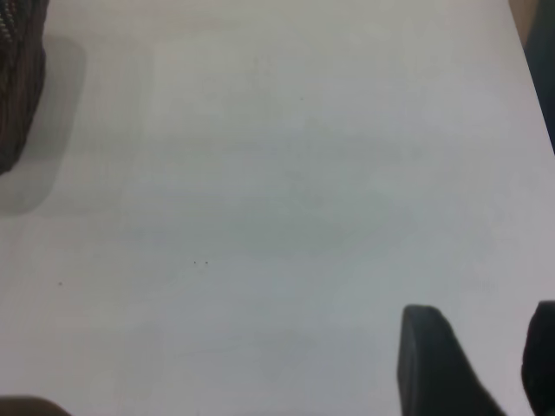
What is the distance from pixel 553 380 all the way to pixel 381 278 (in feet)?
1.082

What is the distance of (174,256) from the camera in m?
0.446

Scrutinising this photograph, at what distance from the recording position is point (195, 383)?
0.402 m

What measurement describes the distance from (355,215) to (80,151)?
25.8cm

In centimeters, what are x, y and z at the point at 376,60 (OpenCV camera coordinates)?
(10.8, -15.8, 55.1)

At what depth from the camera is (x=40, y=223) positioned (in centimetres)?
45.4

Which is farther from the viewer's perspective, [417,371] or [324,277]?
[324,277]

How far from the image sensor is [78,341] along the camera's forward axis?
41.2cm

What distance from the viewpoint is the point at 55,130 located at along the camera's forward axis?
49.5 cm

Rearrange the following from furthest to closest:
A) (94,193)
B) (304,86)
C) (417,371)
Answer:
(304,86) → (94,193) → (417,371)

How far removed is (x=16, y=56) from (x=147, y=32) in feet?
0.587

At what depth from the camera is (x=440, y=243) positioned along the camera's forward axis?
462mm

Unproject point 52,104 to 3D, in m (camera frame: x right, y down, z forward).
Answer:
(-0.210, -0.103, 0.508)

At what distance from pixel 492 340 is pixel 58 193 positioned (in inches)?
15.17

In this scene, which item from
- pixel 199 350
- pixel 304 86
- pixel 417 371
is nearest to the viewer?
pixel 417 371

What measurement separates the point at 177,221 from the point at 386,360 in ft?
0.683

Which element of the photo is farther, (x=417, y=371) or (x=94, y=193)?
(x=94, y=193)

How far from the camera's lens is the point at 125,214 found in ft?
1.513

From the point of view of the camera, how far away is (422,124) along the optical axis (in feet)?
1.698

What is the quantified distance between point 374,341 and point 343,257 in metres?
0.074

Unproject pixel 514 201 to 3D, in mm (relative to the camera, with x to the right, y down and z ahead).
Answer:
(220, -10, 484)

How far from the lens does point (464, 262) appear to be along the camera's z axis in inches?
17.95

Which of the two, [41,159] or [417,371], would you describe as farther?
[41,159]
